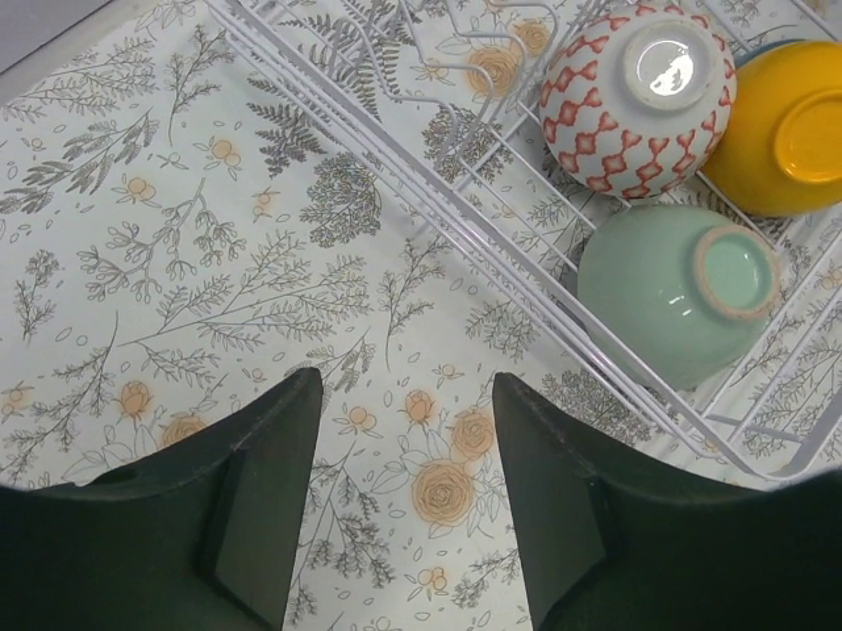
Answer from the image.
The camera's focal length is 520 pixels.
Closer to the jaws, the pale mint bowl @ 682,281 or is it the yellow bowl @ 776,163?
the pale mint bowl

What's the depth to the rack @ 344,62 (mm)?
352 millimeters

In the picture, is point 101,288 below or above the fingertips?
above

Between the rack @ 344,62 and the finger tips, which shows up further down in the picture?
the finger tips

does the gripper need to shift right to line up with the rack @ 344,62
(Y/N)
N

